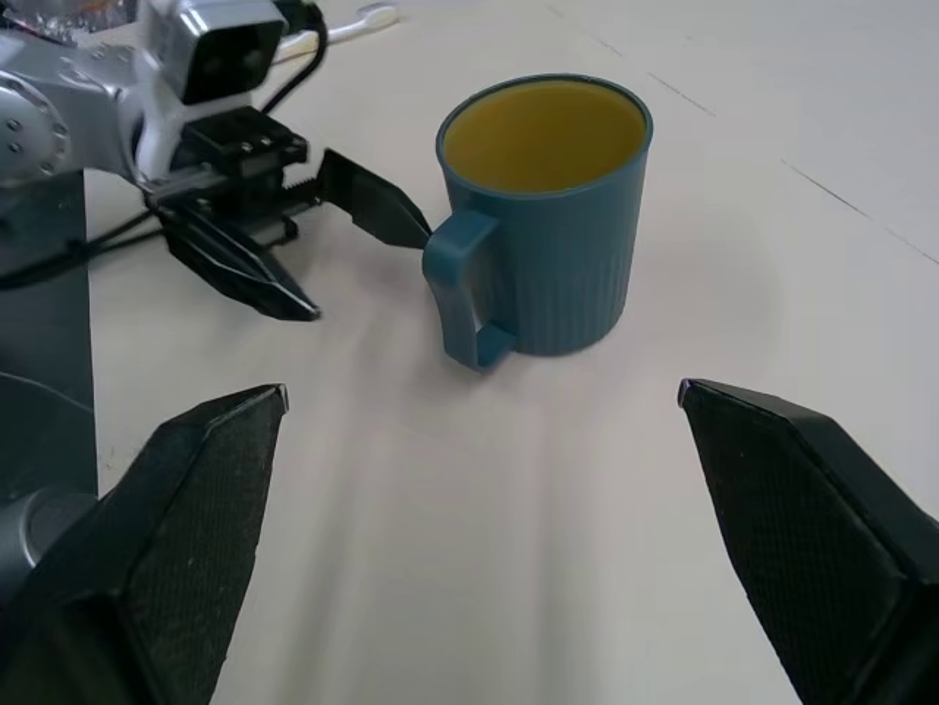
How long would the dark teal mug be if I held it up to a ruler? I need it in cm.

Estimated 11.3 cm.

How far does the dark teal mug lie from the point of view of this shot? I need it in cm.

Somewhere near 22.2 cm.

